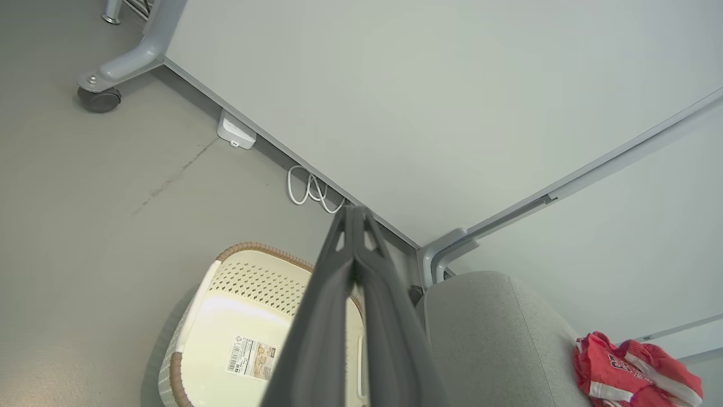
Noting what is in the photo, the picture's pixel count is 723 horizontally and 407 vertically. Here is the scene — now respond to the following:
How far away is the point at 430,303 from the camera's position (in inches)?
27.99

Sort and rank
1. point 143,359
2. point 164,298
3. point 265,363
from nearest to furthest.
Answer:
1. point 143,359
2. point 164,298
3. point 265,363

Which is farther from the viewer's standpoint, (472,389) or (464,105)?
(464,105)

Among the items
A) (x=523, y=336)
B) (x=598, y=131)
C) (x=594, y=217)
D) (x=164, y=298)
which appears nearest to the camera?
(x=164, y=298)

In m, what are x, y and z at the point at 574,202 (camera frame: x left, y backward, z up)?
(-0.629, -0.789, -0.023)

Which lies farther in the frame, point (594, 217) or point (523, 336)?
point (594, 217)

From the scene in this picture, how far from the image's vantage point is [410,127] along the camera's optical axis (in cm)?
68.0

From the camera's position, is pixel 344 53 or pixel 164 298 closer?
pixel 164 298

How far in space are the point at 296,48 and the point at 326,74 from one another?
0.266 feet

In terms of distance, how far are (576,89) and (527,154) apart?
6.92 inches

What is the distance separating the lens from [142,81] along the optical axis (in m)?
0.627

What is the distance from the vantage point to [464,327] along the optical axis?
59.8cm

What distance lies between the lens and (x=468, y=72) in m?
0.588

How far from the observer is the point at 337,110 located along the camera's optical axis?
666mm

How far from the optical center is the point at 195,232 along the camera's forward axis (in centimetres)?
52.6

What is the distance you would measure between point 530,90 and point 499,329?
0.516 meters

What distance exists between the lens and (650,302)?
1.090 metres

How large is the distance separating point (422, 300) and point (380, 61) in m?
0.609

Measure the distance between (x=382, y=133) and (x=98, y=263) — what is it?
0.597m

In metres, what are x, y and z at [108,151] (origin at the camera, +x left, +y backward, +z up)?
(0.461, -0.492, 0.079)

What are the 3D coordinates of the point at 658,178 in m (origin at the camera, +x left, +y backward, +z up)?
(-0.816, -0.712, 0.045)

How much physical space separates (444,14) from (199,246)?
0.645 metres

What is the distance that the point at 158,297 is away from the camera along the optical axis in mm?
429
